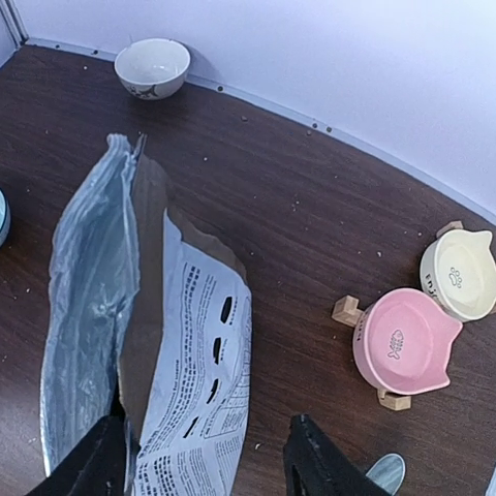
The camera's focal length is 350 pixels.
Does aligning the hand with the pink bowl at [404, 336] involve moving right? yes
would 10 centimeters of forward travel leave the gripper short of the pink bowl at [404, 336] yes
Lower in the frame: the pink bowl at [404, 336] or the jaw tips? the jaw tips
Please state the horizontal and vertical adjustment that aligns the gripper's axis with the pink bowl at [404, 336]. 25.4 centimeters right, 16.9 centimeters down
